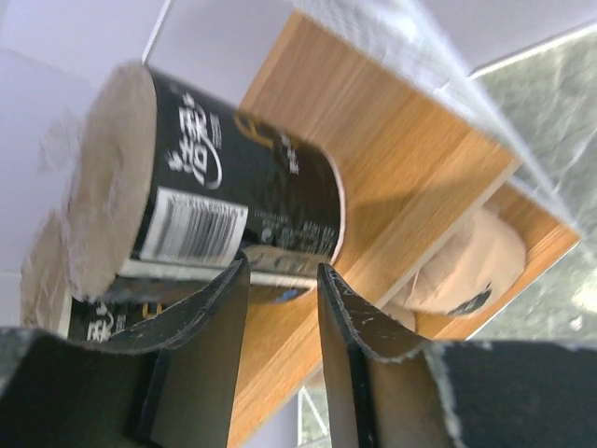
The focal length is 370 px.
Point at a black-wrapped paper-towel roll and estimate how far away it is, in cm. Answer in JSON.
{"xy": [187, 182], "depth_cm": 12.4}
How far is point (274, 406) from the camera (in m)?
0.207
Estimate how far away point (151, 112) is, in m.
0.123
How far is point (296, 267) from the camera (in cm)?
17.0
